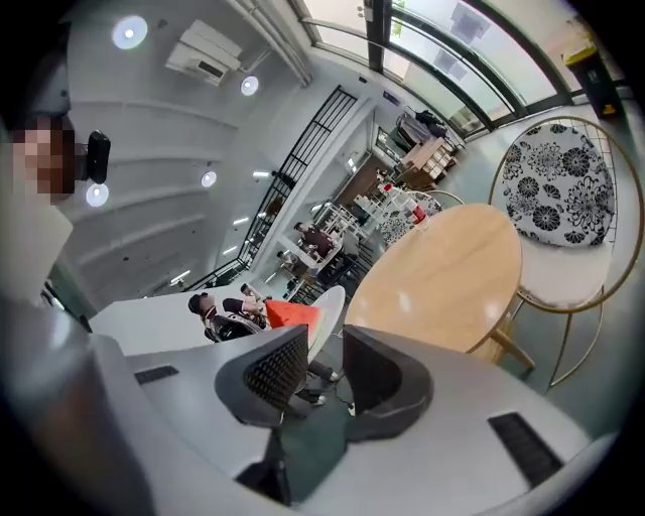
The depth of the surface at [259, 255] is 5.611 metres.
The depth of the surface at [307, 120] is 3.559 metres.
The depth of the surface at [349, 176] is 5.908 metres.
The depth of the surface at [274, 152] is 4.226 metres.
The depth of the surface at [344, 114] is 3.258 metres.
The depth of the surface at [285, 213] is 4.713 metres.
